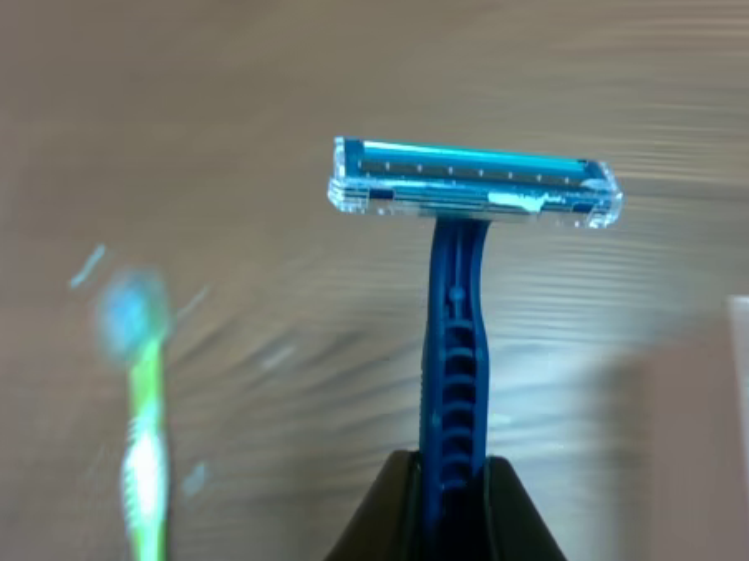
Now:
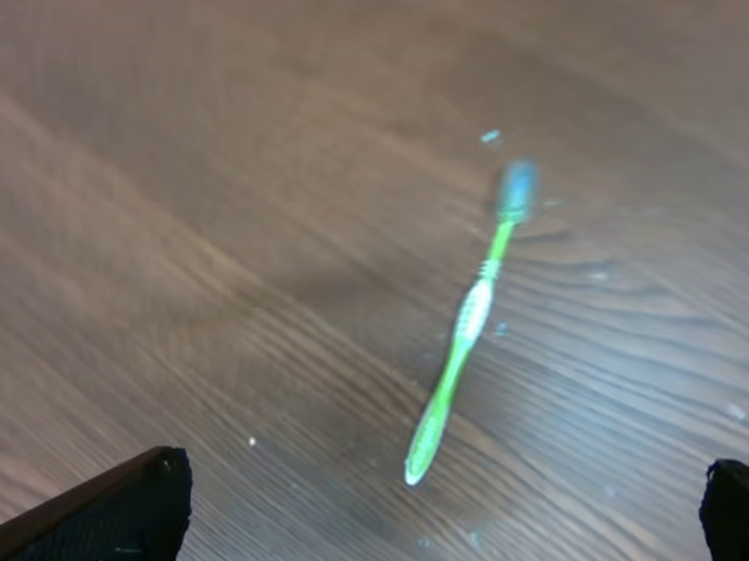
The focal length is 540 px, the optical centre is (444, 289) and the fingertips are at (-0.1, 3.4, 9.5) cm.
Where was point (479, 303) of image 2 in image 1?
[144, 474]
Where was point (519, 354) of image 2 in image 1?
[236, 499]
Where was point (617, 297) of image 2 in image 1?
[317, 365]
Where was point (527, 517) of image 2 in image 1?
out of view
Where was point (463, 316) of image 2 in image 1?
[130, 502]
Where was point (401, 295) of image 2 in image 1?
[52, 517]
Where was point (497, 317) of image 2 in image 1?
[182, 473]
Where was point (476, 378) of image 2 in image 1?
[195, 557]
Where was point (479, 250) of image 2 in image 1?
[121, 411]
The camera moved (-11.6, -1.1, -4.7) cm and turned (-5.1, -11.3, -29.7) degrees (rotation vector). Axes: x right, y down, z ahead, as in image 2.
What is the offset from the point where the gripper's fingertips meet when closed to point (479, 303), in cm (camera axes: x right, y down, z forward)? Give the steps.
Same point in image 1: (144, 474)
Lens distortion: small
Without the rotation = (144, 474) rotated by (5.1, 11.3, 29.7) degrees = (236, 281)
Shift in x = 236 - 479 = -243 px
Pixels from centre = 236 - 444 = -208 px
Depth = (focal length * move right - pixels from centre * move ahead) / shift = (540 * (-11.6) - (-208) * (-4.7)) / (-243) = (-6264 - 977.6) / (-243) = -7241.6 / (-243) = 29.8 cm
Right of the camera = (x - centre x) * depth / focal length = (479 - 444) * 29.8 / 540 = 1.9 cm
Down from the camera = (y - centre y) * depth / focal length = (303 - 289) * 29.8 / 540 = 0.8 cm
From the fingertips = (right, down, depth) - fingertips = (1.9, 0.8, 29.8) - (-0.1, 3.4, 9.5) = (2.0, -2.6, 20.3) cm
Would closing now pinch that exact spot? no
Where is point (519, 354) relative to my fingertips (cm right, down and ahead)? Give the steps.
Same point in image 1: (236, 499)
Lens distortion: small
Without the rotation = (236, 499) rotated by (5.1, 11.3, 29.7) degrees = (293, 343)
Shift in x = 293 - 519 = -226 px
Pixels from centre = 293 - 444 = -151 px
Depth = (focal length * move right - pixels from centre * move ahead) / shift = (540 * (-11.6) - (-151) * (-4.7)) / (-226) = (-6264 - 709.7) / (-226) = -6973.7 / (-226) = 30.9 cm
Right of the camera = (x - centre x) * depth / focal length = (519 - 444) * 30.9 / 540 = 4.3 cm
Down from the camera = (y - centre y) * depth / focal length = (354 - 289) * 30.9 / 540 = 3.7 cm
From the fingertips = (right, down, depth) - fingertips = (4.3, 3.7, 30.9) - (-0.1, 3.4, 9.5) = (4.4, 0.3, 21.4) cm
Would closing now pinch that exact spot? no
